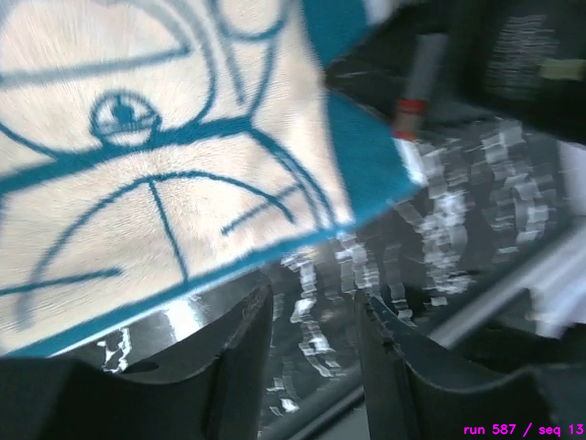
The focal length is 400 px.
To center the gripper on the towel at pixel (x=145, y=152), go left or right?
left

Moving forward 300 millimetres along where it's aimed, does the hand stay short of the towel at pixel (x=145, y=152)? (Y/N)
N

